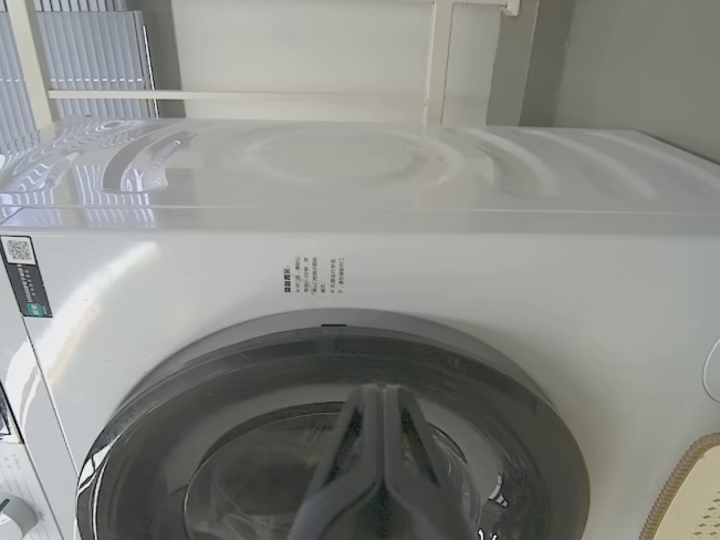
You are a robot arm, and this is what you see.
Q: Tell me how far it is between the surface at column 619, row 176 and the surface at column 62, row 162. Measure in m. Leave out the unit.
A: 0.522
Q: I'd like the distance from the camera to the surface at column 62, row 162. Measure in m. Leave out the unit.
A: 0.516
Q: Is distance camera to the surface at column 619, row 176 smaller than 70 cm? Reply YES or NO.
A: YES
